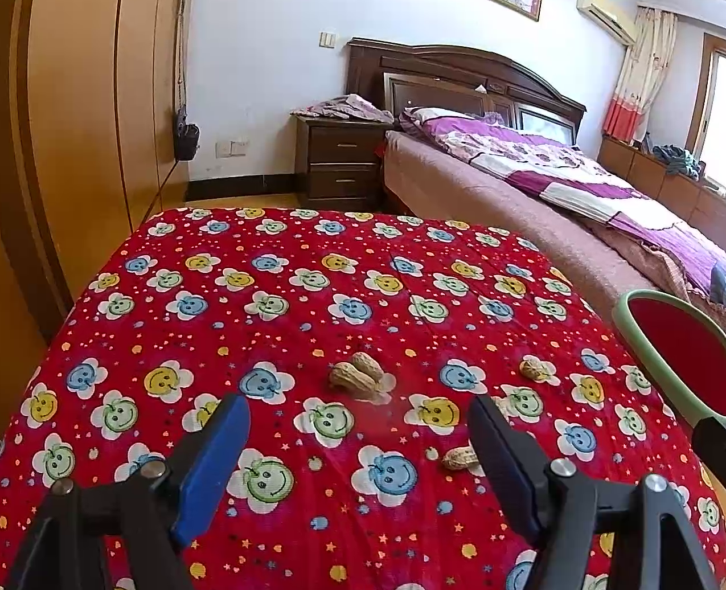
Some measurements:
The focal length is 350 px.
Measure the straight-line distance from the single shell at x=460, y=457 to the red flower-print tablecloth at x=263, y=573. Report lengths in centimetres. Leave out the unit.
13.0

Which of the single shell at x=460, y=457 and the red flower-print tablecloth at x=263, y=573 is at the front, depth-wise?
red flower-print tablecloth

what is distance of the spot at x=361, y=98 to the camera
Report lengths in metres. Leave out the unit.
1.696

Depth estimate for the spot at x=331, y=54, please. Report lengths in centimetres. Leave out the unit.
163.7

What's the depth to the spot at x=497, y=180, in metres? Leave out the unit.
1.216

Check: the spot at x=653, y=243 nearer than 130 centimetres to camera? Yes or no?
yes

